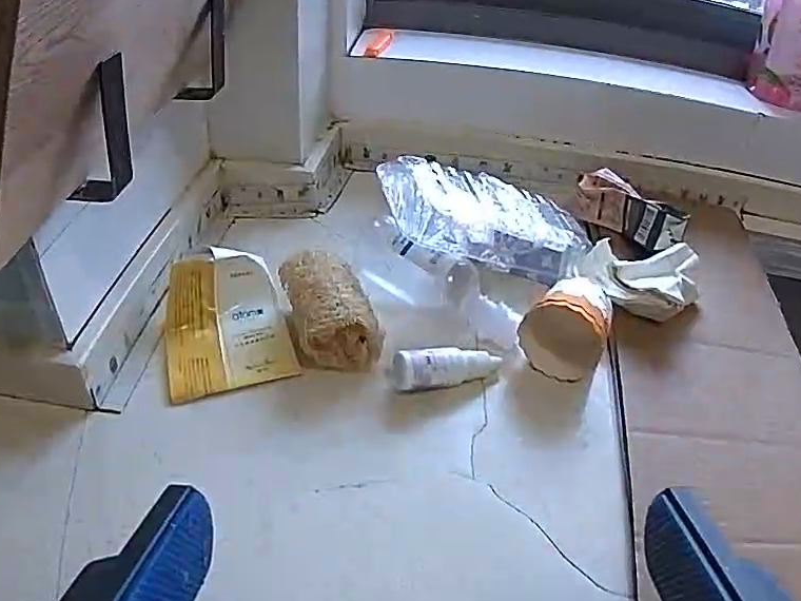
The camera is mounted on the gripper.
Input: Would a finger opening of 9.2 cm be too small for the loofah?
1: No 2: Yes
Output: 1
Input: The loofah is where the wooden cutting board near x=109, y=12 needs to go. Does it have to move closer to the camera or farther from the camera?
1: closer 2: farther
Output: 2
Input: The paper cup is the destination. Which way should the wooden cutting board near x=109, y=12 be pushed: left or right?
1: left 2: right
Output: 2
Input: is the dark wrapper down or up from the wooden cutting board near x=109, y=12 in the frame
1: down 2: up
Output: 1
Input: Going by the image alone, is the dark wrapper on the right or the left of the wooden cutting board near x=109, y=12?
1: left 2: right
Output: 2
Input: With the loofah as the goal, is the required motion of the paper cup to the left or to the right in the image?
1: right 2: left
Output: 2
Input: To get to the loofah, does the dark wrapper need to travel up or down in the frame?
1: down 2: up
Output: 1
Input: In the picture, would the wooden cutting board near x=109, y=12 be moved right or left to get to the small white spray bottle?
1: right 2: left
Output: 1
